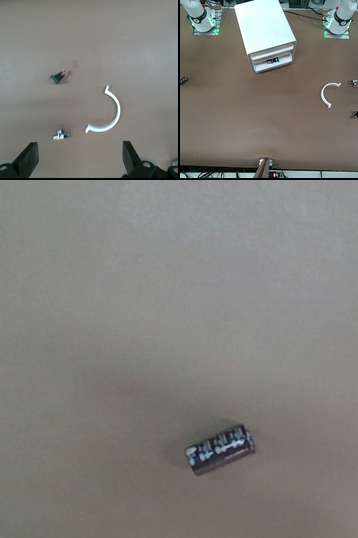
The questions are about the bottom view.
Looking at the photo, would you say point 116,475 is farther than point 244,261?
Yes

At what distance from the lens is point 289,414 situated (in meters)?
0.561

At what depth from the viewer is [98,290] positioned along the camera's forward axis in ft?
1.840

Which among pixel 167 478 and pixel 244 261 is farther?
pixel 167 478

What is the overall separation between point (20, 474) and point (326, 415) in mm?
310

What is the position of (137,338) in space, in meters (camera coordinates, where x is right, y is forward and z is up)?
(-0.038, 0.564, 0.019)

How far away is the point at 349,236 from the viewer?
21.00 inches

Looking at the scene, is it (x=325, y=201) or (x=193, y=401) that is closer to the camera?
(x=325, y=201)

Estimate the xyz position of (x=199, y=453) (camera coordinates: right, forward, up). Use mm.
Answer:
(20, 551, -89)

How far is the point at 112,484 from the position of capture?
586mm

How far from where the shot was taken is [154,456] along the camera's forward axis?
578mm

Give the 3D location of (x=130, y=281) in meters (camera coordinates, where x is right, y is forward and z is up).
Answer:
(-0.045, 0.557, 0.072)

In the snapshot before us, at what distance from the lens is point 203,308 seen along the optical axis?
554 millimetres

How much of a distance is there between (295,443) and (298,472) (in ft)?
0.098

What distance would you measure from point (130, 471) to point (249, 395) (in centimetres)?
14.0

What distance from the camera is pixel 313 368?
55.3 cm

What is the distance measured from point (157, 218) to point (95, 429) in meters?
0.211

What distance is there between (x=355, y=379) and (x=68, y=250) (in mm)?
299

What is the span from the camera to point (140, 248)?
1.809 ft

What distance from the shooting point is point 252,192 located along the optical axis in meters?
0.536

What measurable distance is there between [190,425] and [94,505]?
128 mm
